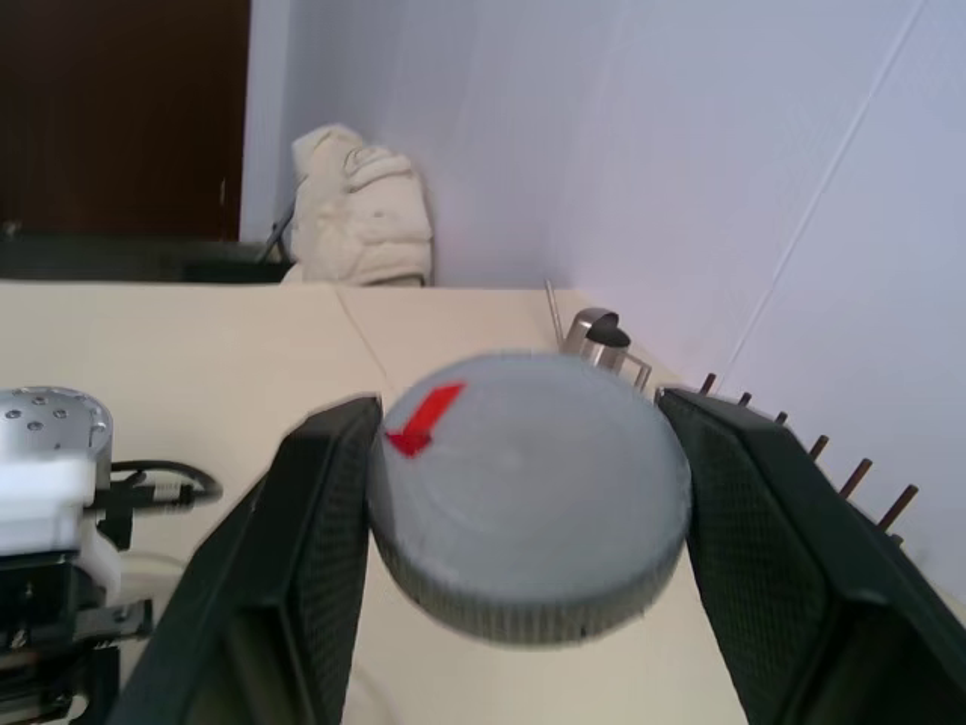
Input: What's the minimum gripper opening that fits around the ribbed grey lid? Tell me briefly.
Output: 4.5 cm or so.
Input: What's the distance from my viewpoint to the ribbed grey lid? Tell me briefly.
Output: Maybe 7.9 cm.
